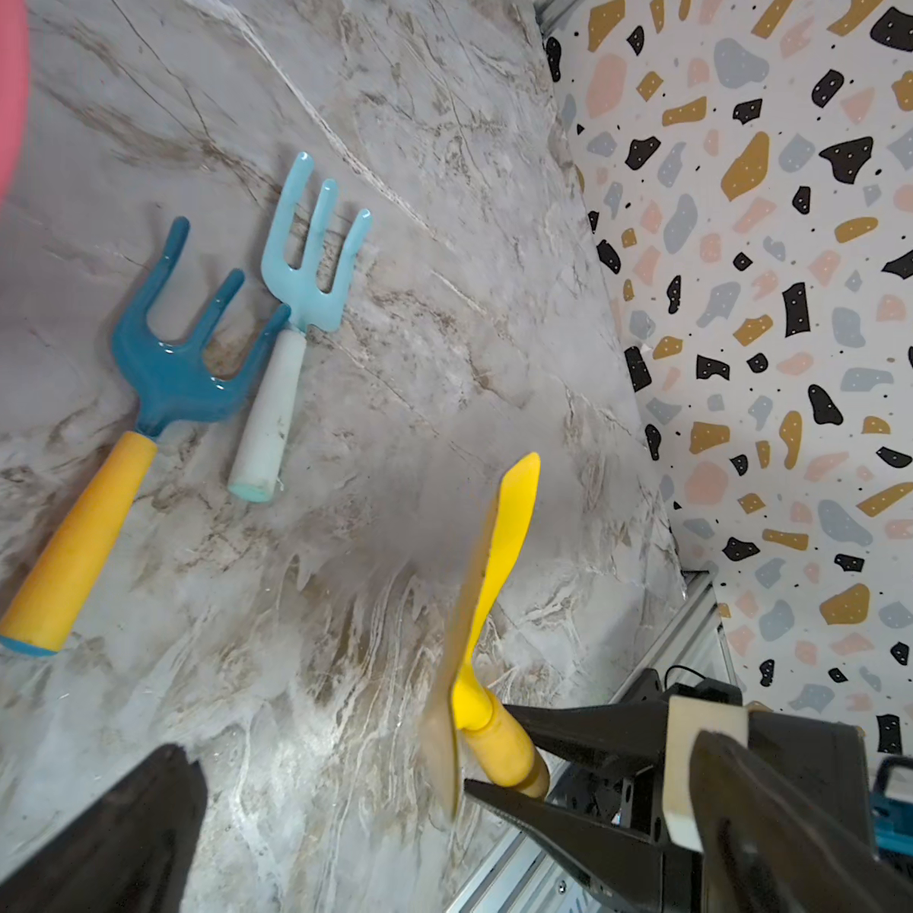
[request] How much distance separates the camera from the yellow shovel at pixel 498,743 (m)?
[reply] 0.200
[request] How far must the arm move sideways so the gripper is aligned with the yellow shovel at pixel 498,743 (m)? Count left as positive.
[reply] -0.020
